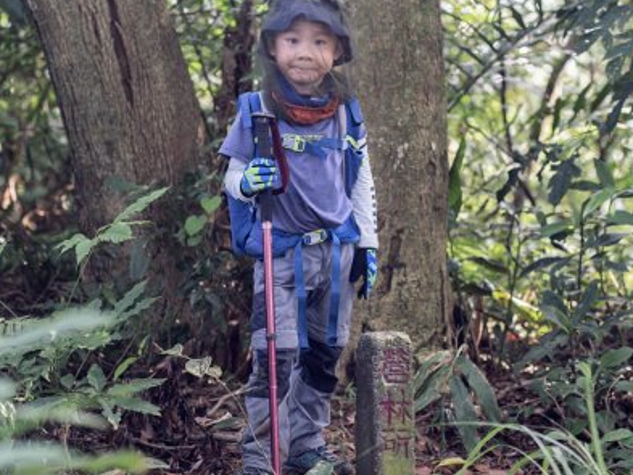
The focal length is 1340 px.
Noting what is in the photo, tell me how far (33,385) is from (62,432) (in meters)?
0.20

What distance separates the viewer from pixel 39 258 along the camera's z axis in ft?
20.5

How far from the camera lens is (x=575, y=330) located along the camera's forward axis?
5.39m

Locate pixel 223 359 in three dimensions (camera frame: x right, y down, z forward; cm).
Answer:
(-39, 51, 554)

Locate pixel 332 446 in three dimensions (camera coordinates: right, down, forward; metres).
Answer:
(0.06, 0.77, 4.94)

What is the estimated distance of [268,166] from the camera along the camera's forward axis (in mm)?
4249

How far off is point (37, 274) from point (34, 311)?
1.20 feet

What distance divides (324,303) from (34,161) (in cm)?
373

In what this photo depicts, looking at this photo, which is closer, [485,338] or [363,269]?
[363,269]

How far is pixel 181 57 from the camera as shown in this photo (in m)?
5.66

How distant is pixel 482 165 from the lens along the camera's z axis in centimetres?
846

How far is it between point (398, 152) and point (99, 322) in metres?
2.66

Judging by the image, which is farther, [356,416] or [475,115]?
[475,115]

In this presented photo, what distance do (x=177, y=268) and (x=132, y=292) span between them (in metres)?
0.99

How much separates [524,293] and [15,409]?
3779 mm

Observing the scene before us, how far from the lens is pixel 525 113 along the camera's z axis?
10132mm

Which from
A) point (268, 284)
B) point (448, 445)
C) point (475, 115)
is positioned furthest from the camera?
point (475, 115)

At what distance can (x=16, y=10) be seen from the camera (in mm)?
5787

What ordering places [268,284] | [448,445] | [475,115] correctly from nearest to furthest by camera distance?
1. [268,284]
2. [448,445]
3. [475,115]

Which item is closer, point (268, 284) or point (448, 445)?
point (268, 284)

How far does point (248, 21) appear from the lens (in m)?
5.72

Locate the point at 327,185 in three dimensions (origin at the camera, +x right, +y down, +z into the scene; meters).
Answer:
(0.04, -0.17, 4.48)

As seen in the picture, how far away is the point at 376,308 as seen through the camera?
17.4ft
